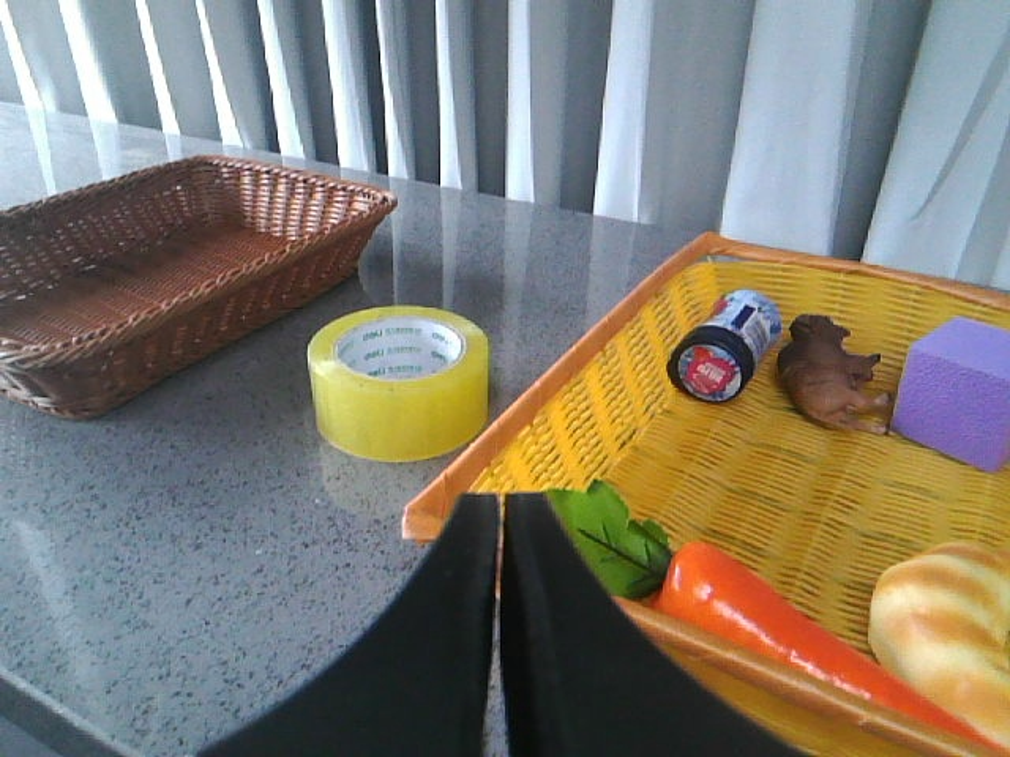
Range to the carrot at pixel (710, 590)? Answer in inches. The depth is 12.1 inches.
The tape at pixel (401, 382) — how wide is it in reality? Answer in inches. About 4.2 inches.
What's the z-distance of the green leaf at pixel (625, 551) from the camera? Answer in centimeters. Somewhere near 33.4 centimeters.
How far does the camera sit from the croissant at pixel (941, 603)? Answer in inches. I'd estimate 12.3 inches.
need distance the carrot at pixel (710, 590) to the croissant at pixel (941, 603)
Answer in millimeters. Roughly 93 millimeters in a straight line.
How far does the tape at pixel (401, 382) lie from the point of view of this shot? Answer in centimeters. I'd say 44.5 centimeters.
